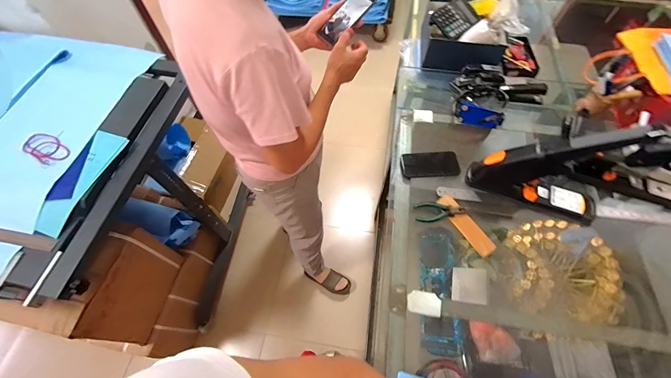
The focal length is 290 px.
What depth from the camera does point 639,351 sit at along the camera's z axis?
1.317m

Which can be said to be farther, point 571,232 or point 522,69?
point 571,232

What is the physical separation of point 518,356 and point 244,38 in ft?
5.231

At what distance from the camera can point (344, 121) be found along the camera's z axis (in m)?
2.304

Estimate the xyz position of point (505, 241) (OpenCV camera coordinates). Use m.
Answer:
(0.871, 0.268, 1.475)

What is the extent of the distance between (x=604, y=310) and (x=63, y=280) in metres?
1.854

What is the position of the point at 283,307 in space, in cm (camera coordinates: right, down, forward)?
(-28.1, 64.3, 156.1)

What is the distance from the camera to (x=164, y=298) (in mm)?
1159

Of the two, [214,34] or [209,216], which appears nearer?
[214,34]

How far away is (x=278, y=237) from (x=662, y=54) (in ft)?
5.534

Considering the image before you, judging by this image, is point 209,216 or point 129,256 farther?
point 209,216

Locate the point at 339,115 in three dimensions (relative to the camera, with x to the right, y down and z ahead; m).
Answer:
(0.032, -0.585, 2.281)

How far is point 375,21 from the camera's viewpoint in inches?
92.12

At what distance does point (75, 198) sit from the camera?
0.763 m

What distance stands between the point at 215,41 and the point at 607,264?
1643 millimetres

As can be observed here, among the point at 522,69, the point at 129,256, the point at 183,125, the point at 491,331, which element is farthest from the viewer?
the point at 183,125

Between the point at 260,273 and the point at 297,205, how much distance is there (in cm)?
89.5

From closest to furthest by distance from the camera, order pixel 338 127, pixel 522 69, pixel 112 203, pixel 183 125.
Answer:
pixel 112 203
pixel 522 69
pixel 183 125
pixel 338 127

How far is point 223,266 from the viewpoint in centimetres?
156.4

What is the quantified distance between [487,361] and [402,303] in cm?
92.3

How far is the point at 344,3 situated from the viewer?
30.83 inches

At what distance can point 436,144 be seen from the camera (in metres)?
1.221

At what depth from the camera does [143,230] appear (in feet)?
3.368
